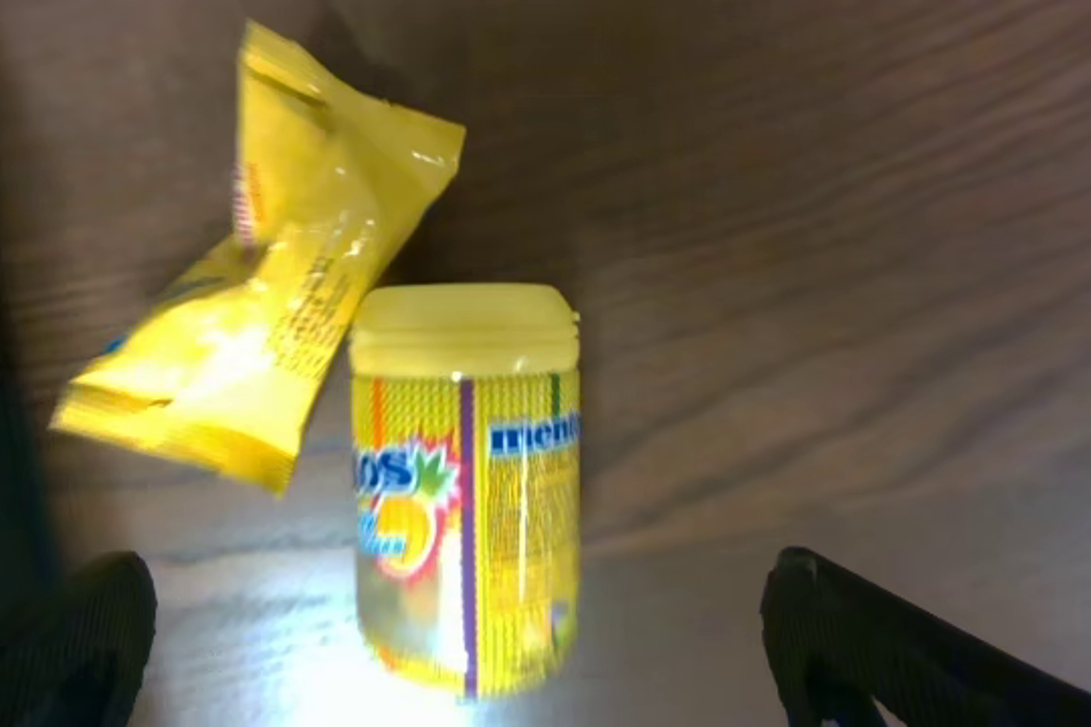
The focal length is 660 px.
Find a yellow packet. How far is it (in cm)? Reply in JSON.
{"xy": [196, 392], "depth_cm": 16.7}
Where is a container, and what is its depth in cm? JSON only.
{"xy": [465, 350], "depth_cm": 14.0}
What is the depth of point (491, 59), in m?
0.190
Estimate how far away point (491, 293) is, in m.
0.145
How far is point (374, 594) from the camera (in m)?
0.150
